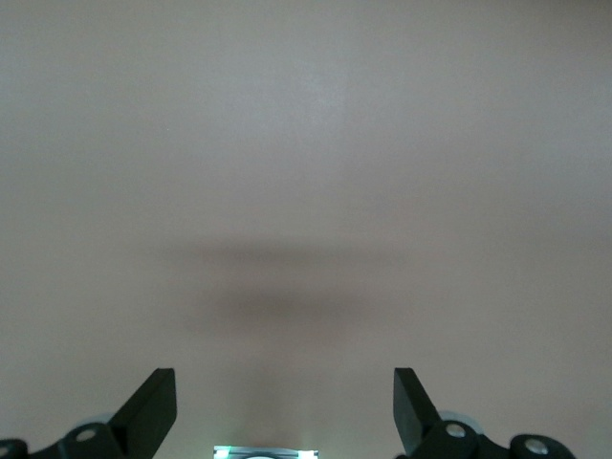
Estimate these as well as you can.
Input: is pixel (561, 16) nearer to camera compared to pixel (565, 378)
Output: Yes.
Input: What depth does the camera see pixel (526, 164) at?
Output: About 23.0 inches from the camera.
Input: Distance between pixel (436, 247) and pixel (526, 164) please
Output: About 7.5 inches, straight-line.
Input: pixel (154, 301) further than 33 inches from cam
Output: No.
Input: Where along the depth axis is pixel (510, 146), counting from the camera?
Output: Estimated at 22.7 inches.
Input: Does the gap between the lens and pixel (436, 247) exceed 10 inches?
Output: Yes.
